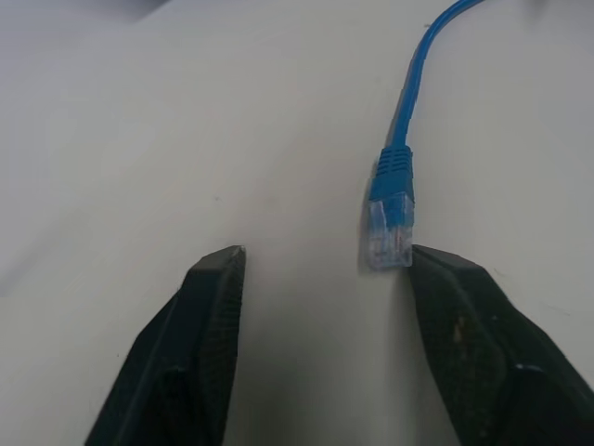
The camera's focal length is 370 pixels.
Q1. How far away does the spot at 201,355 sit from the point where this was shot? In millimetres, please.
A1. 63

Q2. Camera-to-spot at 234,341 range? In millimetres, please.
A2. 84

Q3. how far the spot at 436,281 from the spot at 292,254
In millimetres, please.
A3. 41

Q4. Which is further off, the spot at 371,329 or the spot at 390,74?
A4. spot at 390,74

